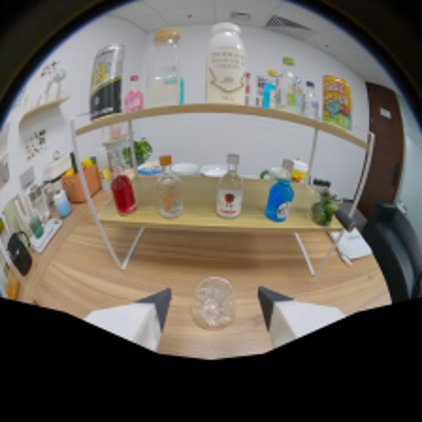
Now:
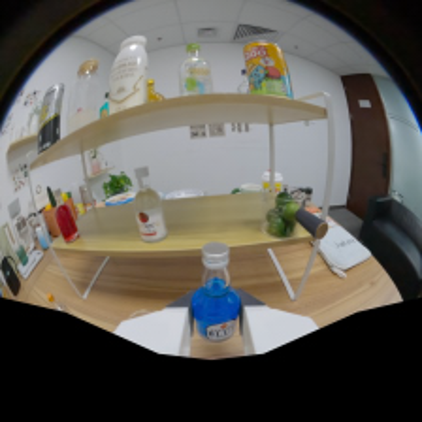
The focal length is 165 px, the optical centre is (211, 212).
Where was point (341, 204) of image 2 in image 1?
[350, 199]
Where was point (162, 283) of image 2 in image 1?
[206, 252]
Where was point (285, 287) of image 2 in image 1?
[307, 264]
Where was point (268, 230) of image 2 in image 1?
[313, 219]
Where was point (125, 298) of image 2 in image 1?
[171, 267]
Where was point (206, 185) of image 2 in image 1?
[223, 158]
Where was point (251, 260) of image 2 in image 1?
[280, 238]
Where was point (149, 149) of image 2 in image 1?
[170, 118]
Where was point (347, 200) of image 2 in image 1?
[355, 196]
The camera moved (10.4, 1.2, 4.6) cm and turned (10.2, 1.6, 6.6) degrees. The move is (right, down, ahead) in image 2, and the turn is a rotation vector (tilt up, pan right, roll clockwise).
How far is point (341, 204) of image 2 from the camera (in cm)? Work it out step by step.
In image 1: (350, 199)
Lens distortion: too large to triangulate
Depth ≈ 227.7 cm
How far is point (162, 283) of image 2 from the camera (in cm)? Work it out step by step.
In image 1: (206, 252)
Lens distortion: too large to triangulate
Depth ≈ 33.9 cm
